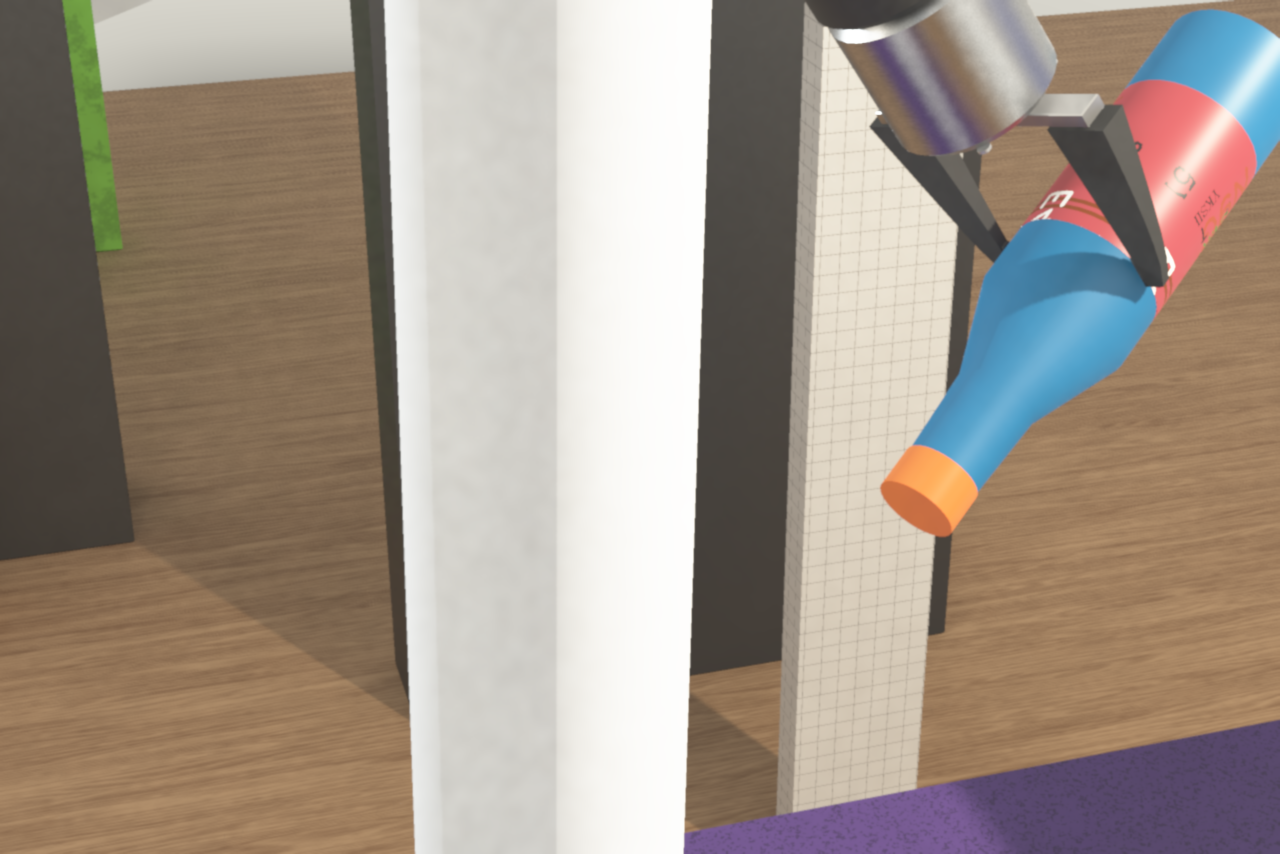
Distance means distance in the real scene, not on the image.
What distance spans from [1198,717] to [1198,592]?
305 mm

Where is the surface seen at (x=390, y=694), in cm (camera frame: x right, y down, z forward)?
(-31.1, 33.3, 240.0)

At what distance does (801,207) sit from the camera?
5.780 feet

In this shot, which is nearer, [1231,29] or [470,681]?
[470,681]

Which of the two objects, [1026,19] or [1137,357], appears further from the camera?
[1137,357]

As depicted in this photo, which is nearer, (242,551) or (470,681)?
(470,681)

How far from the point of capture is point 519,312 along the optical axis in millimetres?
404

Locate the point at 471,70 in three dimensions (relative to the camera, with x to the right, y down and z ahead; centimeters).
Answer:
(-3.4, -7.1, 38.5)

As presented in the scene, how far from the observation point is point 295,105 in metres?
4.692

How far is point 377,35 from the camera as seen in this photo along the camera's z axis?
1973 mm

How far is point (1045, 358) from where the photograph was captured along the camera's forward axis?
0.688 metres

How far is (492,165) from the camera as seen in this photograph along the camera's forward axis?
39.1 centimetres

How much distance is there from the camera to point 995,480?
2.912 m

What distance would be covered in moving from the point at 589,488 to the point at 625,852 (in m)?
0.101

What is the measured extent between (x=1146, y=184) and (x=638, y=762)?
0.311 m

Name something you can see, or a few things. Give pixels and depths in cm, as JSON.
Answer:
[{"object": "bottle", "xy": [1081, 269], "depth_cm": 69.0}]

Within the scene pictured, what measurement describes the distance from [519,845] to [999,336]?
1.021 feet

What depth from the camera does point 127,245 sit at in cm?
382.7
